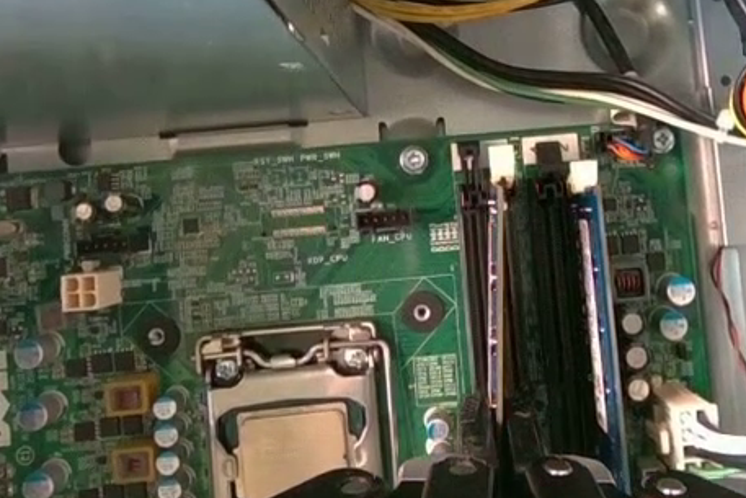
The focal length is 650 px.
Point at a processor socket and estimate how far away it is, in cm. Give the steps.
Pixel: (294, 392)
Opposite edges: (210, 427), (393, 405)
Size in pixels = √((393 − 210)² + (427 − 405)²) = 184 px
Actual size ≈ 5.0 cm
Depth = focal length × actual size / size in pixels = 650 × 5.0 / 184 = 17.7 cm
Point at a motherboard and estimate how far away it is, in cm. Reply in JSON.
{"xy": [178, 338], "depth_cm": 18.2}
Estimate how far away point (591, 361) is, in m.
0.17
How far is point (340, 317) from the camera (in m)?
0.18
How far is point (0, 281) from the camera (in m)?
0.18
